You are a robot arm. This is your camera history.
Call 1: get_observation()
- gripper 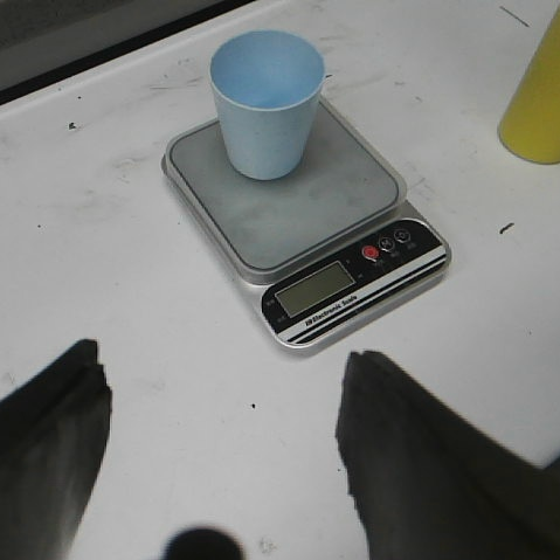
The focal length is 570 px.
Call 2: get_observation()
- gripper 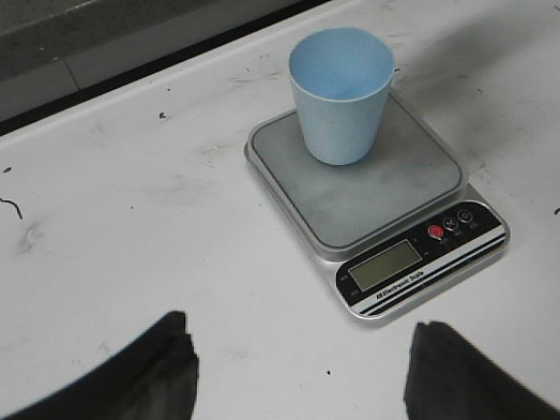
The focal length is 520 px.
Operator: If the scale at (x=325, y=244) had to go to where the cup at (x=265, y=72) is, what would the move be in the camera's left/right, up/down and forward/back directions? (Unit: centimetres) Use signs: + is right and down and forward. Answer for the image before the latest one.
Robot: -4.1, -12.1, 0.4
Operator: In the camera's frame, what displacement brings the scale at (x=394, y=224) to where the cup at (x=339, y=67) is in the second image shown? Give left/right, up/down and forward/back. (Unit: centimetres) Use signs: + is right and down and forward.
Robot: -4.1, -12.0, 0.4
